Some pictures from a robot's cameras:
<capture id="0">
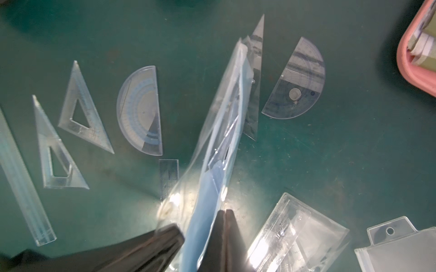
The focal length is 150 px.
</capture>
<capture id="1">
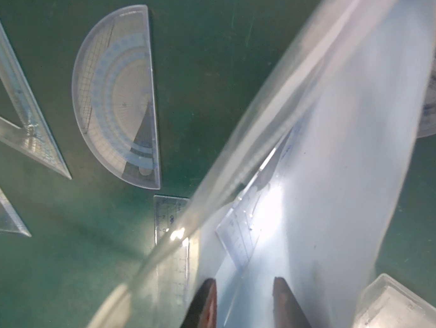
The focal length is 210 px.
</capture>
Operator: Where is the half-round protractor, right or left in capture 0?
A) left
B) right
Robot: B
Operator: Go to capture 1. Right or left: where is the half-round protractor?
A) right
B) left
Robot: B
